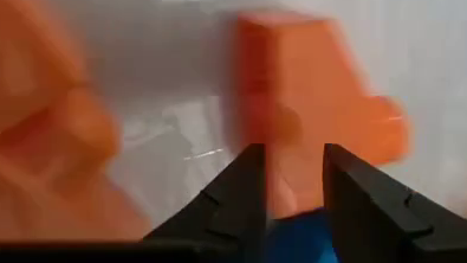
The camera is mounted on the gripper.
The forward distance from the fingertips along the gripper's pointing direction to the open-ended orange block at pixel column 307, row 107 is 1.8 cm.
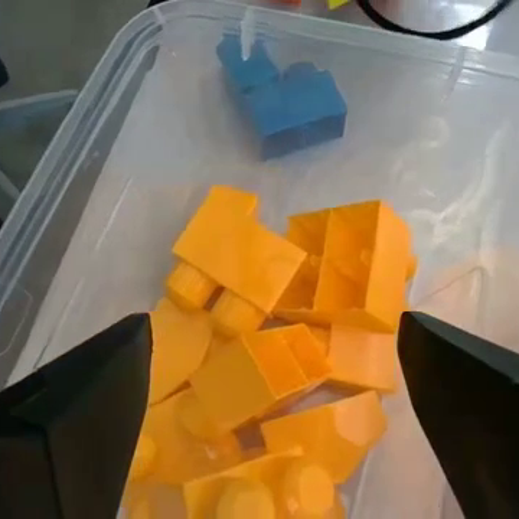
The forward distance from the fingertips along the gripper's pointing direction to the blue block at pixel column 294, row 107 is 23.9 cm.
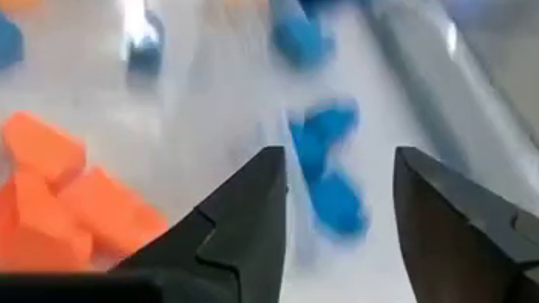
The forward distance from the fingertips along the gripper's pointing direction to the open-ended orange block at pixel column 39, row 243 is 18.1 cm.
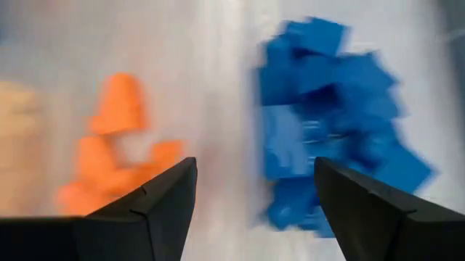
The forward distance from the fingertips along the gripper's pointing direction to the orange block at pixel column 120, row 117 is 14.7 cm.
